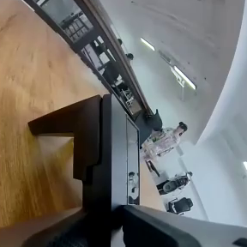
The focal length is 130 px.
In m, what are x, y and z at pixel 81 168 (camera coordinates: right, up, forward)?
(-0.030, -0.031, 0.084)

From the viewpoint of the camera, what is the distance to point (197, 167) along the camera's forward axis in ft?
13.20

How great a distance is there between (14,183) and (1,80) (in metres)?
0.12

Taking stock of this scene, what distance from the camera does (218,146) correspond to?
4083 millimetres

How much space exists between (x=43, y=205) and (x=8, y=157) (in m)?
0.05

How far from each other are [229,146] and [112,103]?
5392mm

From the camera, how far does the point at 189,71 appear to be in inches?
169.06

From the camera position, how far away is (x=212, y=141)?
4185 mm

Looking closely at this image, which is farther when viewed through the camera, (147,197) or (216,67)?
(216,67)

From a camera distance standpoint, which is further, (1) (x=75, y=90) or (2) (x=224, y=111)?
(2) (x=224, y=111)

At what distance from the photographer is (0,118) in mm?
95

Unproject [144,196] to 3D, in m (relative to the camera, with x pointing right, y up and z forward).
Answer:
(0.081, -0.258, 0.421)

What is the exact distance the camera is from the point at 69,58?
450 millimetres

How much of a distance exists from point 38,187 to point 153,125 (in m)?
1.50

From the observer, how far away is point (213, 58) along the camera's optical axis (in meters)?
3.08

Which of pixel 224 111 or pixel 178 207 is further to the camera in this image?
pixel 178 207

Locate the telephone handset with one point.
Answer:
(98,173)

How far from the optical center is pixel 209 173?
3869mm
